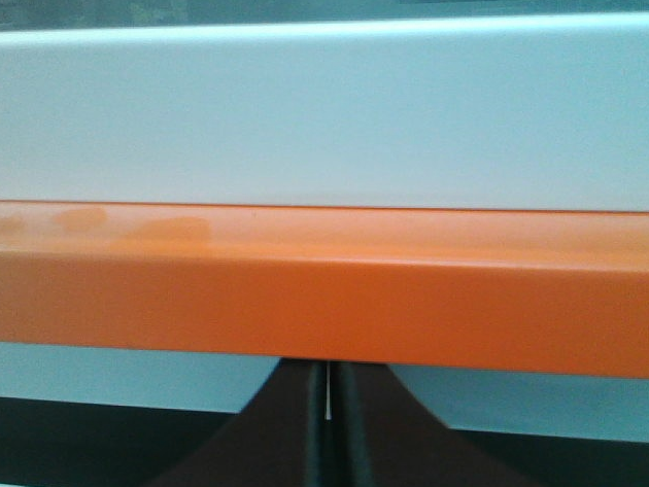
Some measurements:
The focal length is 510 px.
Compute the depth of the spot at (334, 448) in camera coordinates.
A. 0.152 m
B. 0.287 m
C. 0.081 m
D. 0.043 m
C. 0.081 m
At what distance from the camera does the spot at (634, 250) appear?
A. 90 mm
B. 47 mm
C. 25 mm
A. 90 mm
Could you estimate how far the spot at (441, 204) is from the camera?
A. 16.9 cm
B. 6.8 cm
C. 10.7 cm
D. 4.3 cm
C. 10.7 cm
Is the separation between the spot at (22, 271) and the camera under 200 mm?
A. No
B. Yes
B. Yes
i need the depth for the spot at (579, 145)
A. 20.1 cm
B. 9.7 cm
B. 9.7 cm
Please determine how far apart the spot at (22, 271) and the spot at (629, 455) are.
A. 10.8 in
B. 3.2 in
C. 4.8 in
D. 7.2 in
D. 7.2 in
